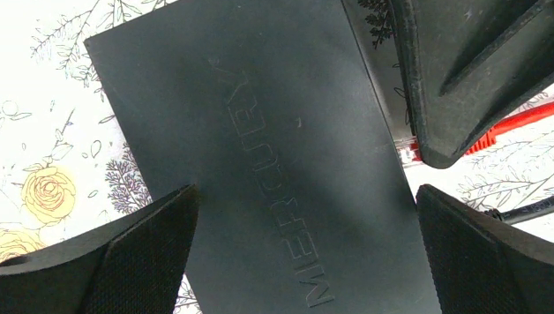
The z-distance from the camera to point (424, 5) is 110 millimeters.
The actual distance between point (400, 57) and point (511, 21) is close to 34 millimeters.
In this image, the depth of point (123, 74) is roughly 153 millimeters.
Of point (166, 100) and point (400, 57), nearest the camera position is point (400, 57).
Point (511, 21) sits 106 millimeters from the camera.
